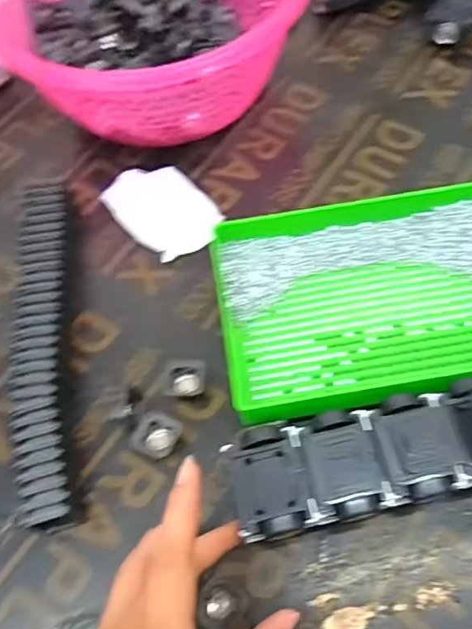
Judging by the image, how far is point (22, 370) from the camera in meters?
0.345

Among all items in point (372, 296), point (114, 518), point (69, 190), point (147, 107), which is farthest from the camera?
point (69, 190)

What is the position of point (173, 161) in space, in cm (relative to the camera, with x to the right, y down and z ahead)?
(-5.2, -12.8, 47.1)

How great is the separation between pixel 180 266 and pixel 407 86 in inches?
10.90

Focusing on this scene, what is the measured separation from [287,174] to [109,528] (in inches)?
12.49

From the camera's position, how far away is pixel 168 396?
34.4 cm

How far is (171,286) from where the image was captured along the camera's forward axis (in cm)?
40.5

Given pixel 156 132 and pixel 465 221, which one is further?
pixel 156 132

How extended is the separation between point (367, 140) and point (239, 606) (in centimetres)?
39.4

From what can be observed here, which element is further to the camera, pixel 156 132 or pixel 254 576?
pixel 156 132

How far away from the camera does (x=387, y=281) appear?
14.44 inches

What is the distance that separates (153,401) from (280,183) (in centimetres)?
21.9

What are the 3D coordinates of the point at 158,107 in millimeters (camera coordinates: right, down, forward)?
(-55, -149, 413)

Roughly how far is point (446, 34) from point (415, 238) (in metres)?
0.252

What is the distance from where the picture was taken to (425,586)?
26.3 centimetres

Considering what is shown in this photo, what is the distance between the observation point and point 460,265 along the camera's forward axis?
0.363 m

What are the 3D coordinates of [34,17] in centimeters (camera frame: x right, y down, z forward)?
(-16.8, -24.5, 49.4)

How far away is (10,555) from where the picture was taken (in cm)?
30.3

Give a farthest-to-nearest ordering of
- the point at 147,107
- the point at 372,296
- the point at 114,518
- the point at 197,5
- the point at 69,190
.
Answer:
the point at 197,5, the point at 69,190, the point at 147,107, the point at 372,296, the point at 114,518

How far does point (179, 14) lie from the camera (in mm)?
529

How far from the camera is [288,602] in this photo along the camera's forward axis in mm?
266

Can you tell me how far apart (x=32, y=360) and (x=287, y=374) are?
0.172m

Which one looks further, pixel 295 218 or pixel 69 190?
pixel 69 190
